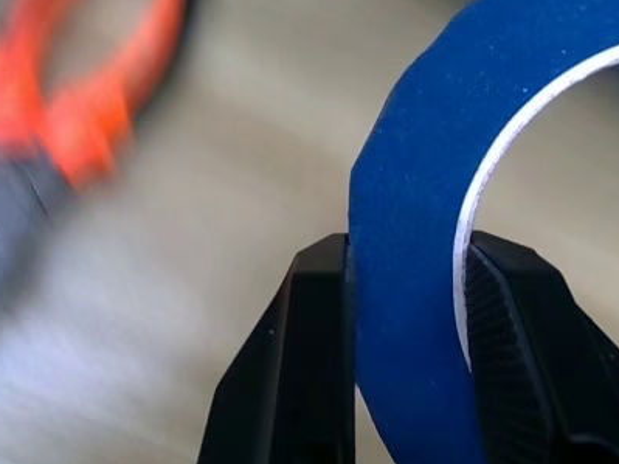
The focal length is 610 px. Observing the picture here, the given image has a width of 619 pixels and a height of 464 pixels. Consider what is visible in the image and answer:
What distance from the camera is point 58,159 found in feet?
0.593

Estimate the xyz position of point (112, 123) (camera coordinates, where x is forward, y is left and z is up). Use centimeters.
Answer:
(19.6, 6.2, 3.5)

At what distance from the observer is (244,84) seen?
23.1cm

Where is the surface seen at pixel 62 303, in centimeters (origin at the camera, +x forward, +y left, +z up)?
(18.2, 7.1, -2.0)

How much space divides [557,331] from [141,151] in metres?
0.162

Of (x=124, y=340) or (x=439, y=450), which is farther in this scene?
(x=124, y=340)

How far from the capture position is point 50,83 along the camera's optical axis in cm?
19.5

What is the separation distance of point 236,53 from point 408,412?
17.6 centimetres

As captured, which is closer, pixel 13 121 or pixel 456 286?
pixel 456 286

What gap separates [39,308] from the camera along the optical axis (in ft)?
0.587

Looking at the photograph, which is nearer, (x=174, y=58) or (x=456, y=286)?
(x=456, y=286)

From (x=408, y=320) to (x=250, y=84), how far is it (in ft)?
0.523

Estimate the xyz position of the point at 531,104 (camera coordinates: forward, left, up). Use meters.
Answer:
(0.095, -0.035, 0.020)

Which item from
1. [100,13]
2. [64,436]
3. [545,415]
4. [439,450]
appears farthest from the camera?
[100,13]

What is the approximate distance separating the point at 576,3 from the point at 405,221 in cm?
4.5

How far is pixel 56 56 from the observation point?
0.659 ft

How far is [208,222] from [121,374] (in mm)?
55

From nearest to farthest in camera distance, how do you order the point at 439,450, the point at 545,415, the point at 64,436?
the point at 545,415 → the point at 439,450 → the point at 64,436

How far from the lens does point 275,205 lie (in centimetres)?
21.9

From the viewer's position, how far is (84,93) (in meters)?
0.199

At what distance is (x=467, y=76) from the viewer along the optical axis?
0.316 ft

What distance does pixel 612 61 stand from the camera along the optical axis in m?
0.095
